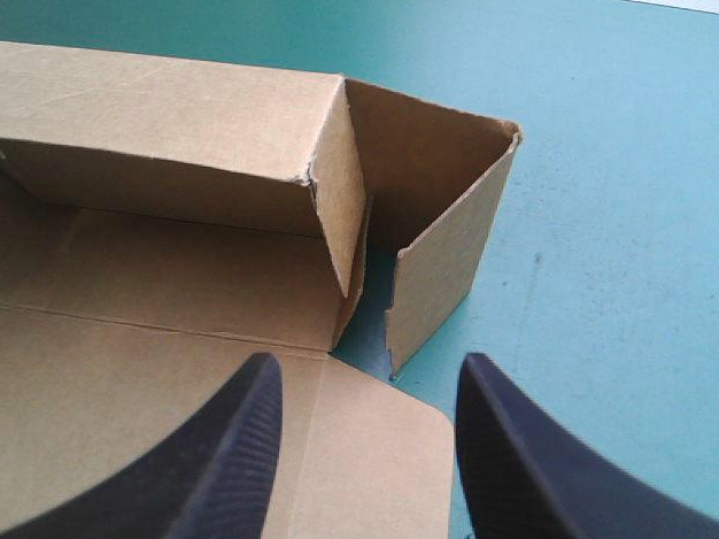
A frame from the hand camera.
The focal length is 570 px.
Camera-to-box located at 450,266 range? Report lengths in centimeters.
About 35.3 centimetres
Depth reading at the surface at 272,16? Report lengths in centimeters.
About 61.3 centimetres
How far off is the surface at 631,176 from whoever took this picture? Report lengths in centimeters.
About 50.1 centimetres
